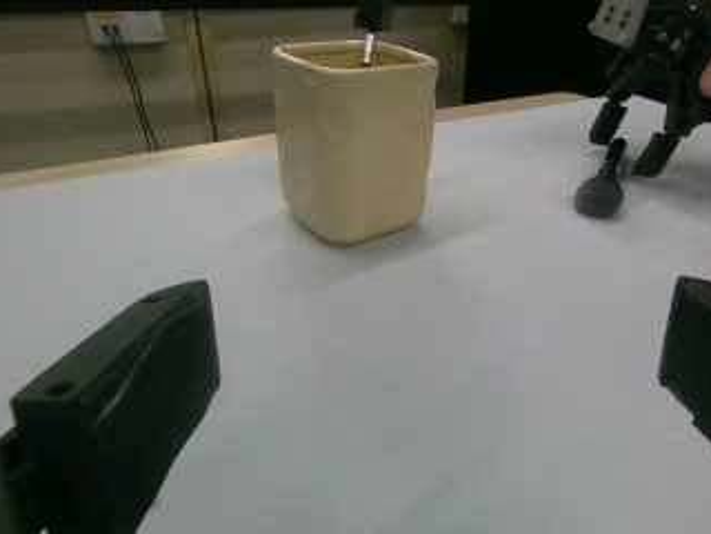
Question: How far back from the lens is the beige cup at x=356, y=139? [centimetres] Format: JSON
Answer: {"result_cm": 27}

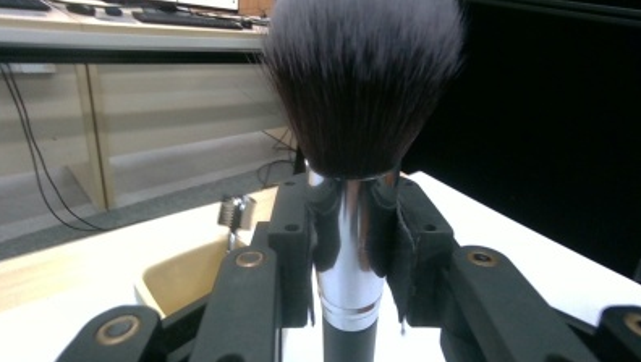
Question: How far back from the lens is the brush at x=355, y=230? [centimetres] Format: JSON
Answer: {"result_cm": 9}

